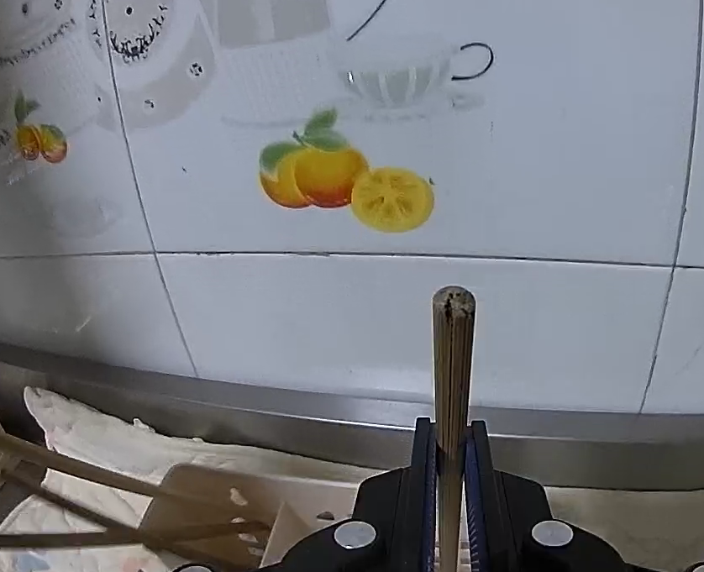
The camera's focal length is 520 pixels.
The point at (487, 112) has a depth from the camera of 0.235 meters.
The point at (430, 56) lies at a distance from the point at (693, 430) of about 0.277 meters.
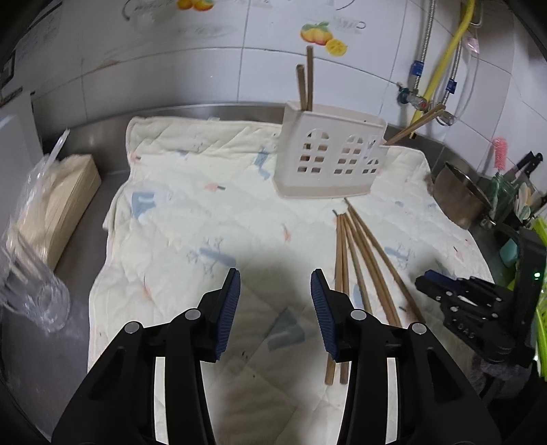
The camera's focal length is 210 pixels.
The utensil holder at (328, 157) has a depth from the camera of 0.295 meters.
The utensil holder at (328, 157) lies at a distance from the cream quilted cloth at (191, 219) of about 0.214 meters.
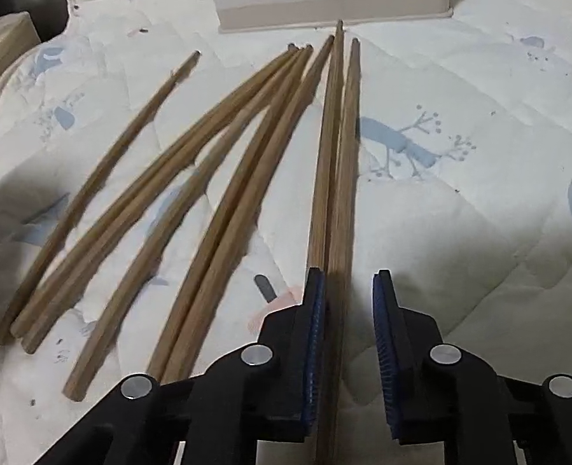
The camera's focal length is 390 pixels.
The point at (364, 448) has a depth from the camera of 0.106 meters.
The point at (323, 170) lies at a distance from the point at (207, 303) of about 0.077 meters.
